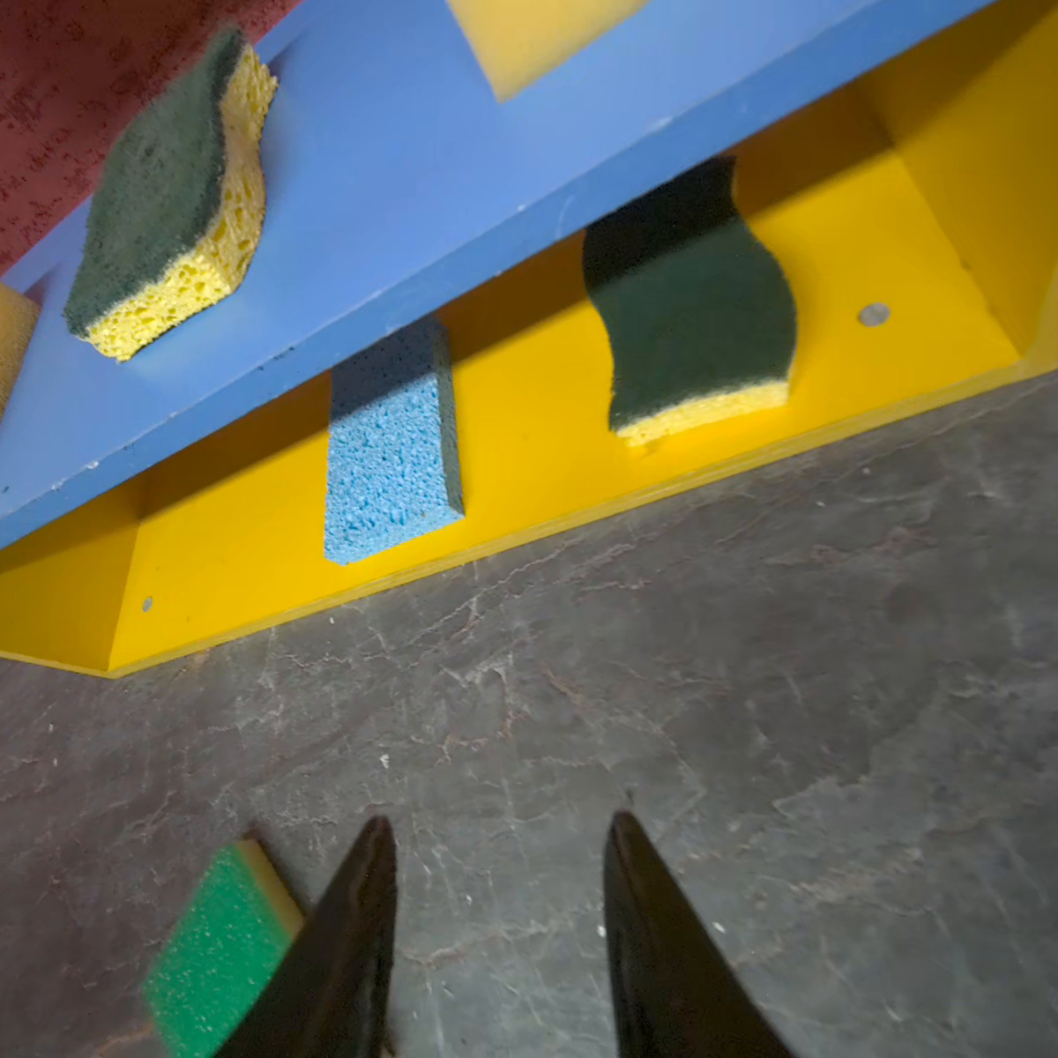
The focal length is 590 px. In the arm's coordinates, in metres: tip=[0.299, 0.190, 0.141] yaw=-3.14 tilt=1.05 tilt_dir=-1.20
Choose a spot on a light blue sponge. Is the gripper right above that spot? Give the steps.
Light blue sponge: pixel (386, 459)
Spot straight below the gripper: (704, 855)
Offset right in the picture ≈ -0.125 m
Offset up in the picture ≈ 0.165 m
Picture right, in the arm's axes = (cos(yaw), sin(yaw)) = (cos(-3.14), sin(-3.14)) = (-1.000, -0.002)
Picture up, in the arm's axes = (-sin(yaw), cos(yaw)) = (0.002, -1.000)
Move = offset right × picture right + offset up × picture up = -0.125 × (-1.000, -0.002) + 0.165 × (0.002, -1.000) = (0.125, -0.165) m
New position = tip + move = (0.299, 0.190) + (0.125, -0.165) = (0.424, 0.025) m
Distance to move = √(0.125² + (-0.165)²) = 0.207 m
Lined up (within 0.02 m)? 0.207 ≥ 0.02, so no
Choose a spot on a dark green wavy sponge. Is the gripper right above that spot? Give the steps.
Dark green wavy sponge: pixel (690, 311)
Spot straight below the gripper: (704, 855)
Offset right in the picture ≈ 0.031 m, ignoring height (the point only appears left of the landing spot because of the viewpoint)
Offset up in the picture ≈ 0.173 m
Picture right, in the arm's axes = (cos(yaw), sin(yaw)) = (cos(-3.14), sin(-3.14)) = (-1.000, -0.002)
Picture up, in the arm's axes = (-sin(yaw), cos(yaw)) = (0.002, -1.000)
Move = offset right × picture right + offset up × picture up = 0.031 × (-1.000, -0.002) + 0.173 × (0.002, -1.000) = (-0.031, -0.173) m
New position = tip + move = (0.299, 0.190) + (-0.031, -0.173) = (0.268, 0.017) m
Distance to move = √((-0.031)² + (-0.173)²) = 0.176 m
Lined up (within 0.02 m)? 0.176 ≥ 0.02, so no
